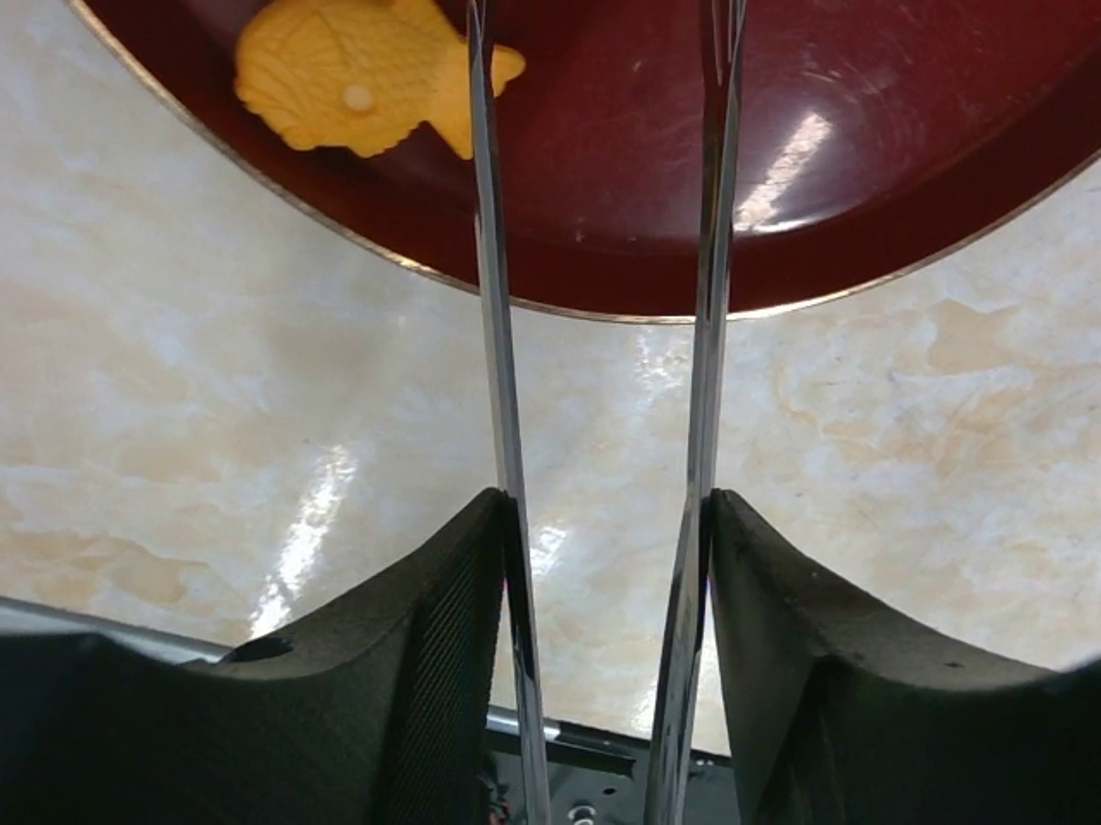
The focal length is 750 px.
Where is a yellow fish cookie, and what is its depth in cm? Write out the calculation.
Position in the image: (338, 78)
Endpoints: (236, 79), (467, 79)
Apparent size = 467 - 236 = 231 px
True size: about 5.0 cm
Distance = focal length * true size / apparent size = 750 * 5.0 / 231 = 16.2 cm
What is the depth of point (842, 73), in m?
0.195
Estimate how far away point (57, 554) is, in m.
0.257
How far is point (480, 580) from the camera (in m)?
0.109
